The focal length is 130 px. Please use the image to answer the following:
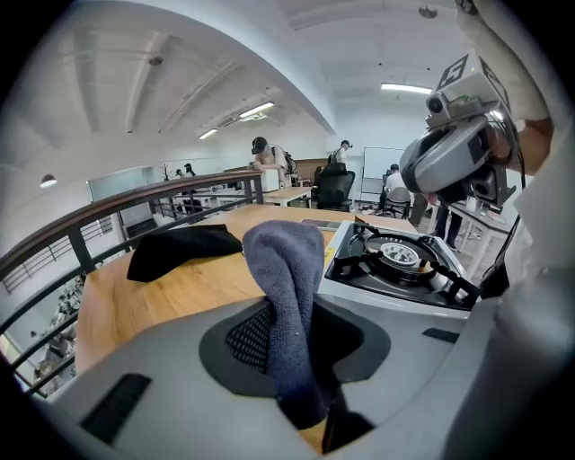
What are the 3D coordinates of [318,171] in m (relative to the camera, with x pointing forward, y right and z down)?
(4.114, 0.977, -1.870)

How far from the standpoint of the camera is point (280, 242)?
105mm

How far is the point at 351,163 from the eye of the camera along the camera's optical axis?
353.7 centimetres

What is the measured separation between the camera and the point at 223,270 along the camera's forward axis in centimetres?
29.7

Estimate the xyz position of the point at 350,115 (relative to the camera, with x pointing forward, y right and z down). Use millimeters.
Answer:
(2986, 1785, -3244)

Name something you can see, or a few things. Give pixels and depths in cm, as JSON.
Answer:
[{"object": "black pouch", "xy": [185, 247], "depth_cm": 30.4}, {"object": "cloth", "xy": [288, 305], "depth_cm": 8.2}, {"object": "stove", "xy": [395, 264], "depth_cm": 17.0}]

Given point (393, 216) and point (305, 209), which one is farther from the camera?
point (393, 216)

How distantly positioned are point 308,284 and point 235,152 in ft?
21.008

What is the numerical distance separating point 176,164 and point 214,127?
2.073 meters

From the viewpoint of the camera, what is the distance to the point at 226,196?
145.5 cm

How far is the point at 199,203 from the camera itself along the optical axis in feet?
6.937

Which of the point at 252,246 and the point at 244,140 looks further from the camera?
the point at 244,140

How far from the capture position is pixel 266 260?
10.1 centimetres

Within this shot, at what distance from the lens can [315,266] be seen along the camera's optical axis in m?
0.106

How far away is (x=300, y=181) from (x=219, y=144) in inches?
174.46

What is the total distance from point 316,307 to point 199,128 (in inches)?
269.49

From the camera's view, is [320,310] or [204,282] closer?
[320,310]

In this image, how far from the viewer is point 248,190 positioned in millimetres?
1259
